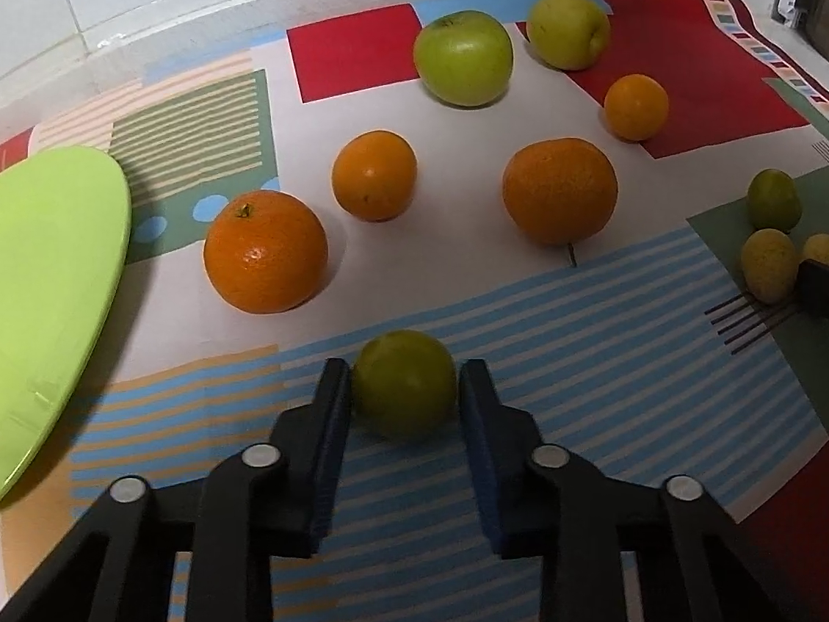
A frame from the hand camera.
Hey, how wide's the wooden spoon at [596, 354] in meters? I don't see any wooden spoon in this image.
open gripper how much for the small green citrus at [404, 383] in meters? 0.027 m
